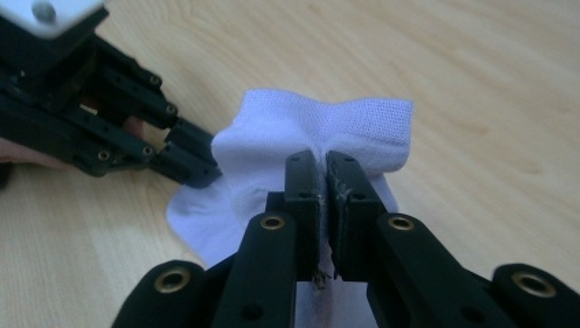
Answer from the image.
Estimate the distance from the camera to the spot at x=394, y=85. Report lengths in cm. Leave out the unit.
25.2

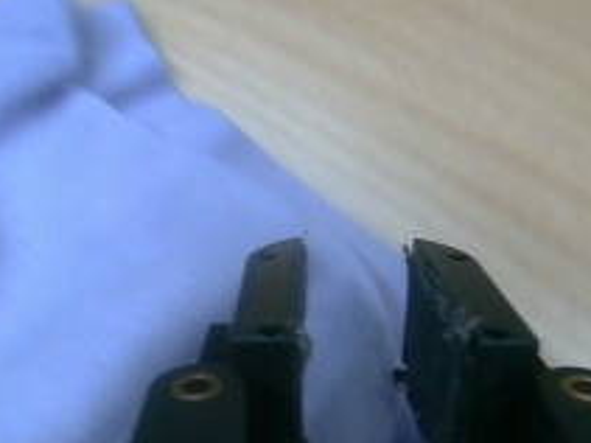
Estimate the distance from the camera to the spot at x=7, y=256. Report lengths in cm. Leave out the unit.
12.4

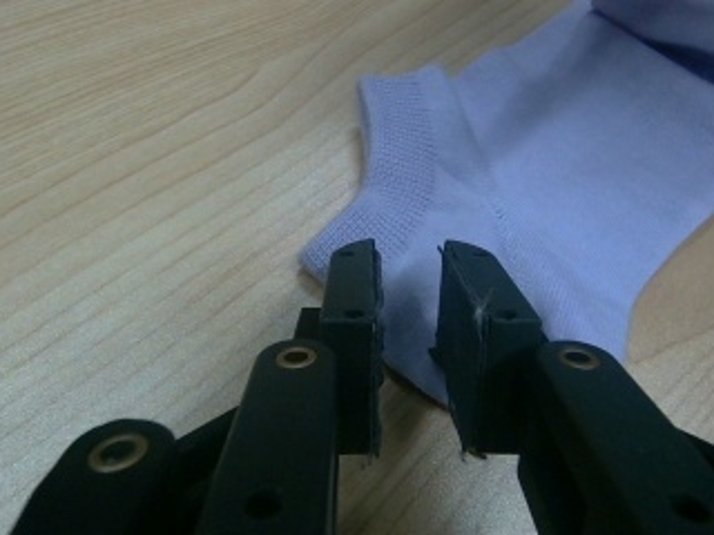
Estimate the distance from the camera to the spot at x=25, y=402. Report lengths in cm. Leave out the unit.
9.8

